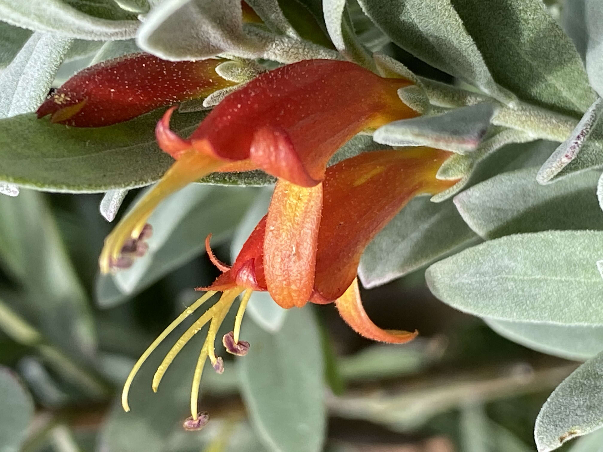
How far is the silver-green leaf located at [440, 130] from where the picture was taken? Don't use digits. eight centimetres
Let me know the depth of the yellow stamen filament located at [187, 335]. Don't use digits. nine centimetres
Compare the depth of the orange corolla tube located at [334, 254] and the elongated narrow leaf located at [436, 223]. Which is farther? the elongated narrow leaf
